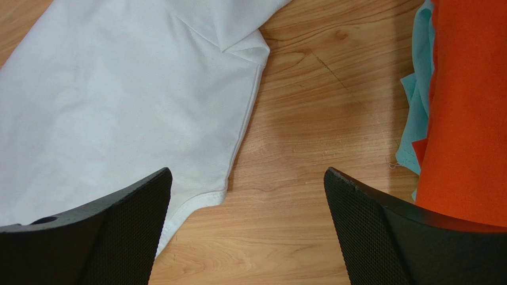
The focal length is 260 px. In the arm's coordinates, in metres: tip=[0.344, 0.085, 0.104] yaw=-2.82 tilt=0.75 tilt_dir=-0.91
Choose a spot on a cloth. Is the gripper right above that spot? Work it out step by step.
Cloth: pixel (462, 149)
Spot straight below the gripper: (280, 143)
Error right in the picture ≈ 0.116 m
Error up in the picture ≈ 0.012 m (measured in the arm's xy plane; from this camera angle, the point appears below the landing spot)
Picture right, in the arm's axes = (cos(yaw), sin(yaw)) = (cos(-2.82), sin(-2.82)) = (-0.949, -0.316)
Picture up, in the arm's axes = (-sin(yaw), cos(yaw)) = (0.316, -0.949)
Move = error right * picture right + error up * picture up = 0.116 * (-0.949, -0.316) + 0.012 * (0.316, -0.949) = (-0.106, -0.048) m
Goal = tip + move = (0.344, 0.085) + (-0.106, -0.048) = (0.238, 0.037) m
Distance to move = sqrt((-0.106)^2 + (-0.048)^2) = 0.116 m
Lined up (within 0.02 m)? 0.116 >= 0.02, so no
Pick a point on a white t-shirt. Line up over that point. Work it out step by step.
White t-shirt: pixel (131, 73)
Spot straight below the gripper: (280, 143)
Error right in the picture ≈ -0.159 m
Error up in the picture ≈ 0.068 m
Picture right, in the arm's axes = (cos(yaw), sin(yaw)) = (cos(-2.82), sin(-2.82)) = (-0.949, -0.316)
Picture up, in the arm's axes = (-sin(yaw), cos(yaw)) = (0.316, -0.949)
Move = error right * picture right + error up * picture up = -0.159 * (-0.949, -0.316) + 0.068 * (0.316, -0.949) = (0.172, -0.014) m
Goal = tip + move = (0.344, 0.085) + (0.172, -0.014) = (0.516, 0.071) m
Distance to move = sqrt(0.172^2 + (-0.014)^2) = 0.173 m
Already lined up (within 0.02 m)? 0.173 >= 0.02, so no
